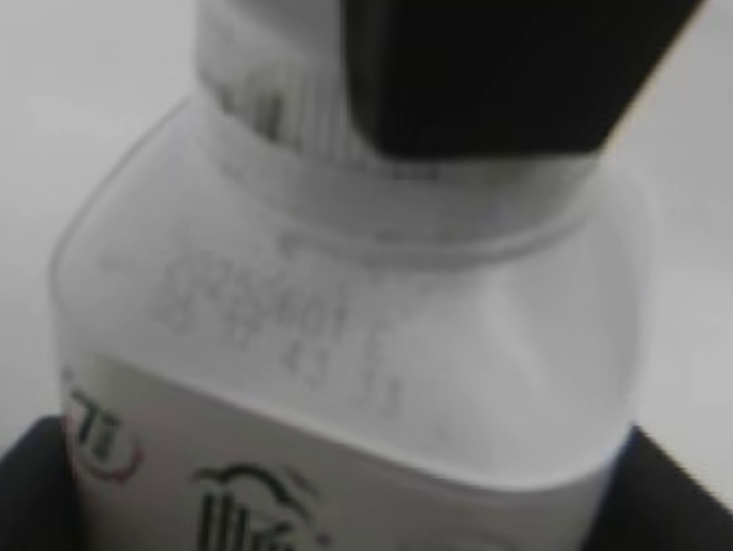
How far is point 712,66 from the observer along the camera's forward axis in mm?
340

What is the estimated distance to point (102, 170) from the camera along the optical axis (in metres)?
0.264

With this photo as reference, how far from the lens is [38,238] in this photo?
24.2cm

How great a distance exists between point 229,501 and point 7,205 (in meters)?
0.178

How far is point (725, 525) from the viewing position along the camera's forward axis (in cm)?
9.7

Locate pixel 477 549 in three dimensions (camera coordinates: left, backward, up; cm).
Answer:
(-0.9, -9.1, -2.2)

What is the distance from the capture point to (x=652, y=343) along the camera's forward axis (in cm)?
23.6

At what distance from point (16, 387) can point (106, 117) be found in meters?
0.101

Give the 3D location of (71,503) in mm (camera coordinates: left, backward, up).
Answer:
(29, -108, -23)

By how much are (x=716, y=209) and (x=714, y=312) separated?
0.043 m

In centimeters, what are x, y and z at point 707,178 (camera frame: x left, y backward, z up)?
(-8.9, -28.9, 2.6)

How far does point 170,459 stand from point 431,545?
22mm

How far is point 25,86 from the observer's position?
0.292m

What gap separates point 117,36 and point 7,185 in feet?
0.269

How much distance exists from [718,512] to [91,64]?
247 mm

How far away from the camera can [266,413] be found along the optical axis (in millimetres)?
86

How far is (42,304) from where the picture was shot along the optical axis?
0.225m

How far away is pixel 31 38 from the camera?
31.3 centimetres
